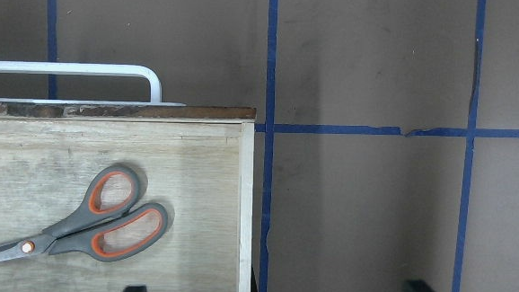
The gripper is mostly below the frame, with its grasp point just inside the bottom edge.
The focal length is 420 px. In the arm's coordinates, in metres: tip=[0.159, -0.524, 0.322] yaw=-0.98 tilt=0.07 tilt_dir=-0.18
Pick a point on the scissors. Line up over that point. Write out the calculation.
Scissors: at (83, 232)
Spot straight below the gripper: (248, 202)
Gap right in the image: about -0.140 m
Gap up in the image: about -0.029 m
Image right, in the arm's axes = (cos(yaw), sin(yaw)) = (cos(-0.98), sin(-0.98)) = (0.557, -0.830)
Image up, in the arm's axes = (-sin(yaw), cos(yaw)) = (0.830, 0.557)
Move = gap right * image right + gap up * image up = -0.140 * (0.557, -0.830) + (-0.029) * (0.830, 0.557) = (-0.102, 0.100) m
New position = tip + move = (0.159, -0.524) + (-0.102, 0.100) = (0.057, -0.424) m
Distance to move = sqrt((-0.102)^2 + 0.100^2) = 0.143 m
Lined up to begin with (within 0.02 m)? 0.143 >= 0.02, so no
